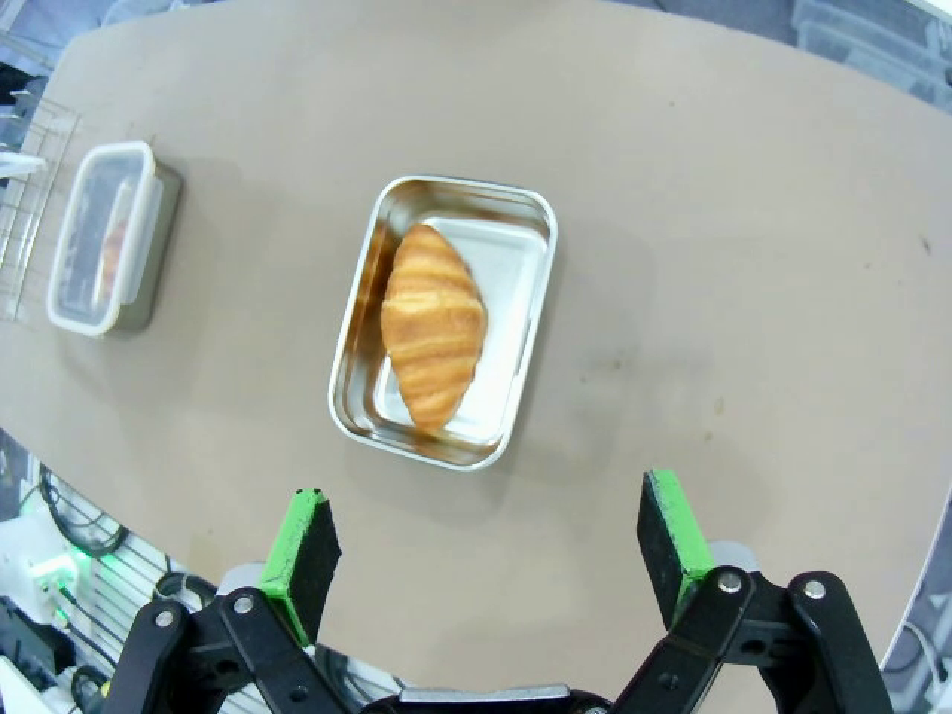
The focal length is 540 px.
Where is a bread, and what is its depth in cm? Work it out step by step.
Location: (432, 313)
Edges: (410, 419), (451, 245)
Span in pixels = sqrt((451 - 410)^2 + (419 - 245)^2) = 179 px
Physical span ≈ 12.5 cm
Distance = focal length * physical span / span in pixels = 540 * 12.5 / 179 = 37.7 cm
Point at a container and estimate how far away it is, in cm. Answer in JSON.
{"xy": [113, 234], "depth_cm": 48.8}
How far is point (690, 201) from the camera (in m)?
0.361
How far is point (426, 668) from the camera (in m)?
0.390
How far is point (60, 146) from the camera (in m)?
0.538
